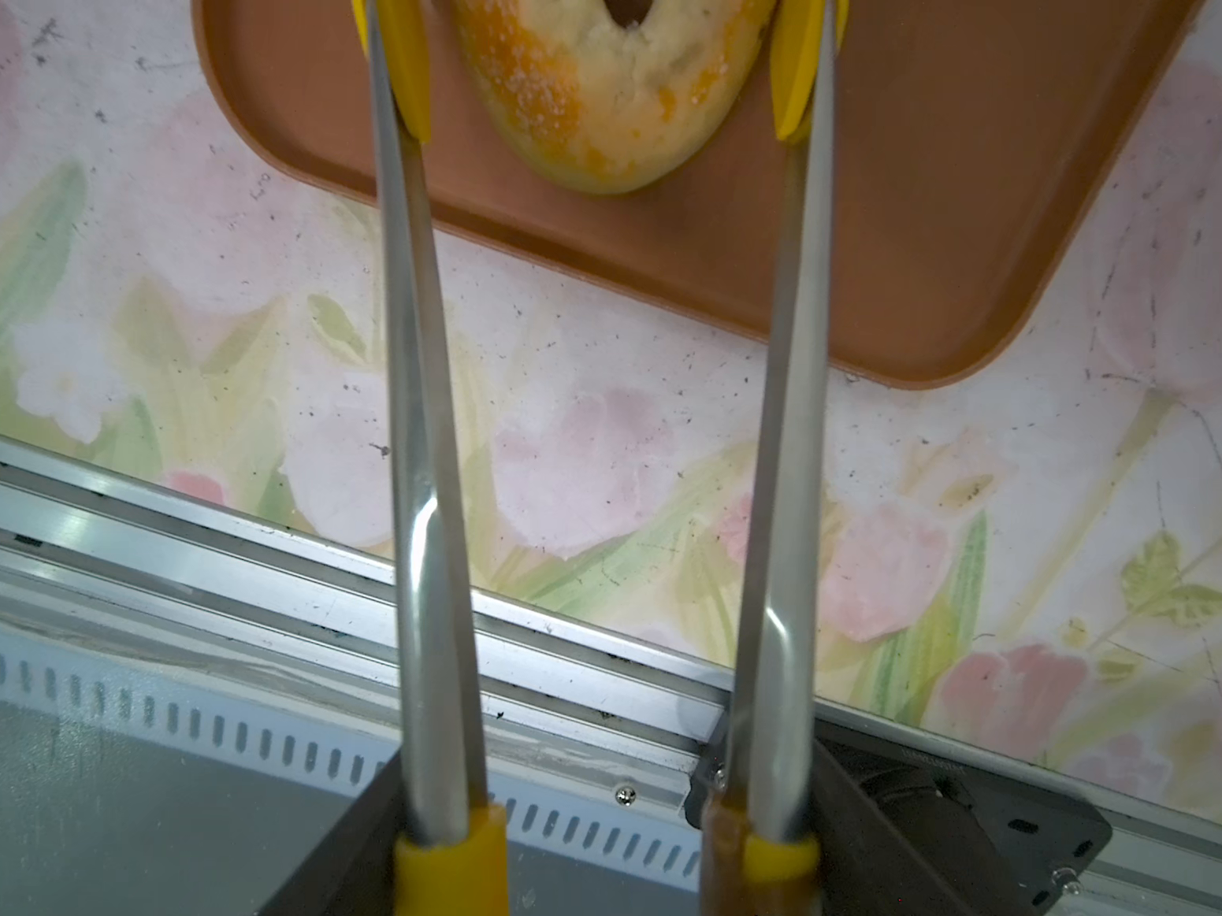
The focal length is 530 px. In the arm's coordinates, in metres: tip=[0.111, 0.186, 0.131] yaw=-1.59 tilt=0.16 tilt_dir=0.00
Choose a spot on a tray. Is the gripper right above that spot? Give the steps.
Tray: pixel (993, 96)
Where the gripper would land: (604, 500)
Offset right in the image ≈ 0.118 m
Offset up in the image ≈ 0.129 m
Image right, in the arm's axes = (cos(yaw), sin(yaw)) = (cos(-1.59), sin(-1.59)) = (-0.019, -1.000)
Image up, in the arm's axes = (-sin(yaw), cos(yaw)) = (1.000, -0.019)
Move = offset right × image right + offset up × image up = 0.118 × (-0.019, -1.000) + 0.129 × (1.000, -0.019) = (0.127, -0.120) m
New position = tip + move = (0.111, 0.186) + (0.127, -0.120) = (0.238, 0.066) m
Length of the move = √(0.127² + (-0.120)²) = 0.175 m
Lined up (within 0.02 m)? 0.175 ≥ 0.02, so no
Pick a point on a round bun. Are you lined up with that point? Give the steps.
Round bun: pixel (610, 100)
Where the gripper would land: (604, 500)
Offset right in the image ≈ 0.000 m
Offset up in the image ≈ 0.117 m
Image right, in the arm's axes = (cos(yaw), sin(yaw)) = (cos(-1.59), sin(-1.59)) = (-0.019, -1.000)
Image up, in the arm's axes = (-sin(yaw), cos(yaw)) = (1.000, -0.019)
Move = offset right × image right + offset up × image up = 0.000 × (-0.019, -1.000) + 0.117 × (1.000, -0.019) = (0.117, -0.002) m
New position = tip + move = (0.111, 0.186) + (0.117, -0.002) = (0.228, 0.184) m
Length of the move = √(0.117² + (-0.002)²) = 0.117 m
Lined up (within 0.02 m)? 0.117 ≥ 0.02, so no
